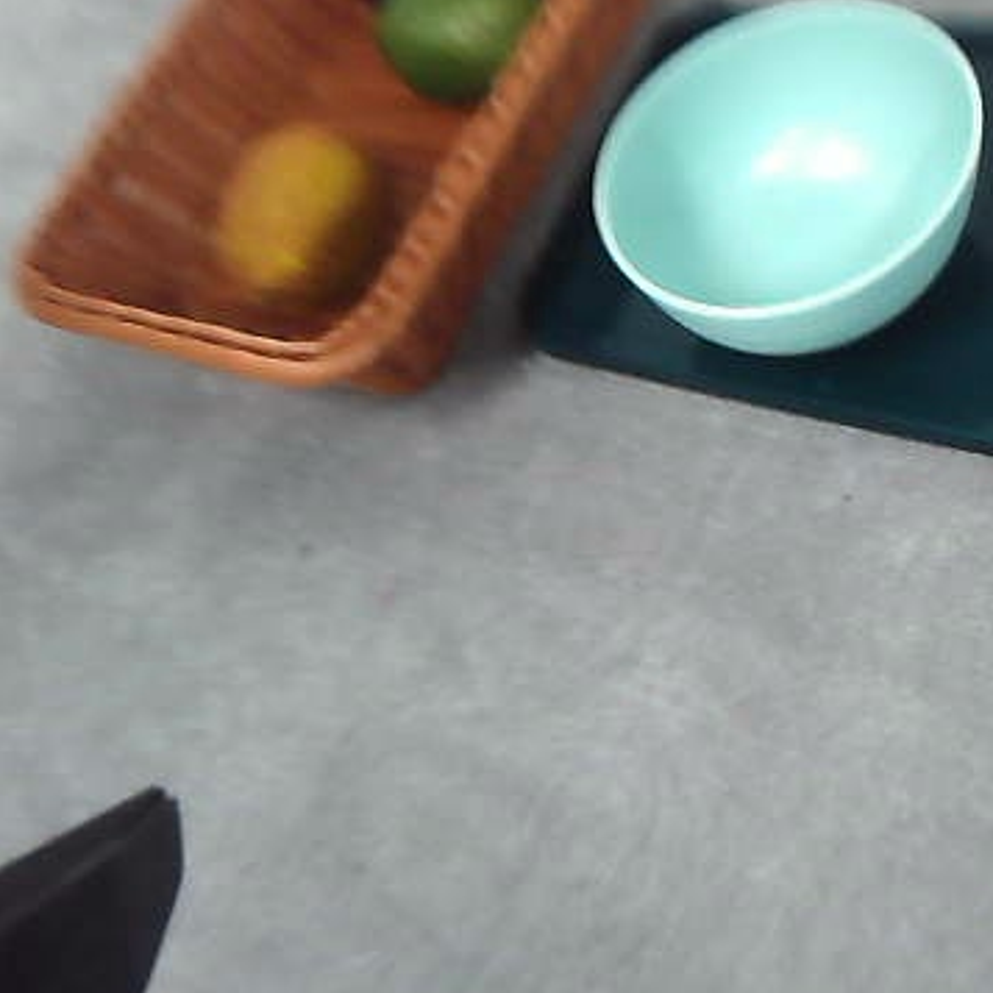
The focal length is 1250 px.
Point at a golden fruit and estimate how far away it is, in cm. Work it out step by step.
Location: (304, 212)
Edges: (276, 305), (320, 129)
Size in the image = sqrt((320 - 276)^2 + (305 - 129)^2) = 181 px
True size ≈ 6.7 cm
Depth = focal length * true size / size in the image = 1250 * 6.7 / 181 = 46.3 cm
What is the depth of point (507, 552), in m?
0.421
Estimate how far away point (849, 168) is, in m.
0.424
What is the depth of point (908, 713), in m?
0.350
